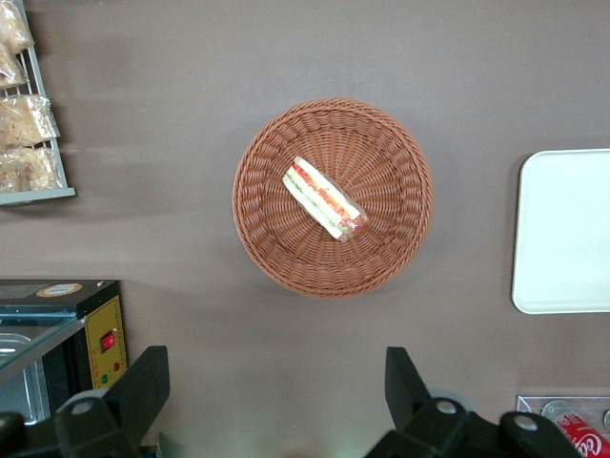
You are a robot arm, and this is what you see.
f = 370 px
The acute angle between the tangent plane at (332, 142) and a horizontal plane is 2 degrees.
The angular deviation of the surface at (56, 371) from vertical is 86 degrees.
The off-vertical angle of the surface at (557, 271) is 90 degrees.
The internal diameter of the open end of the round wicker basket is 27 cm.
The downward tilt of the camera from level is 79 degrees.
